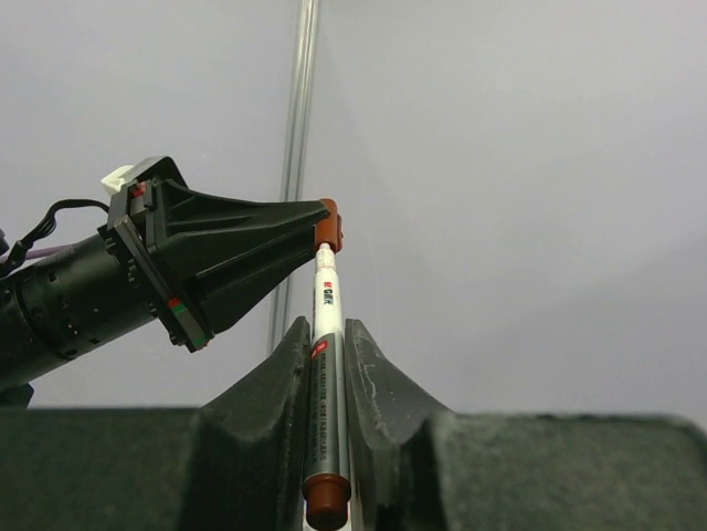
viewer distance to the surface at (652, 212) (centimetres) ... 66.4
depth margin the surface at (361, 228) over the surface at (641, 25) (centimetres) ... 22.5
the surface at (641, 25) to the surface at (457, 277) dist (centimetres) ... 43.2
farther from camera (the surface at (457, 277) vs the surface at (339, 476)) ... surface at (457, 277)
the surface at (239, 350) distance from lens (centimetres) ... 90.1
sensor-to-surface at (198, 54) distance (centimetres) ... 85.7
